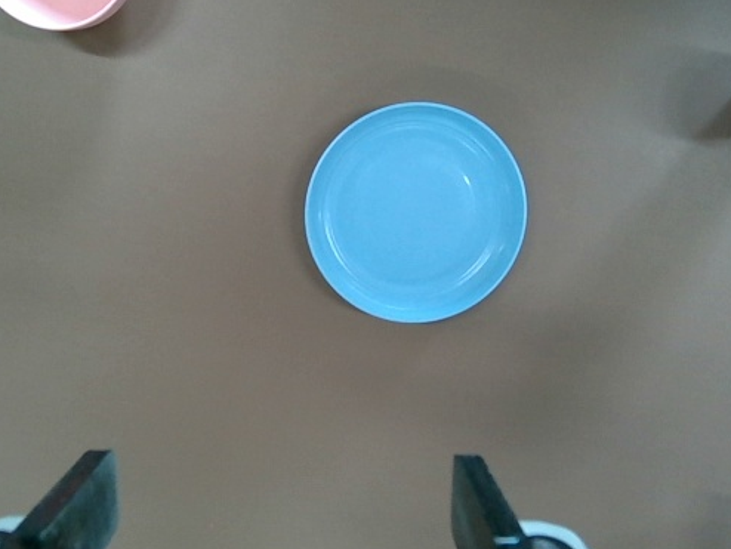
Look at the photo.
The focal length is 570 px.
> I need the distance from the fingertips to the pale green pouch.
I don't see a pale green pouch.
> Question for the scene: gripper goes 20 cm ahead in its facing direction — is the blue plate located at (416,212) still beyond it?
yes
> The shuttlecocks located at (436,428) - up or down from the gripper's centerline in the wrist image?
No shuttlecocks in view, so I can't say.
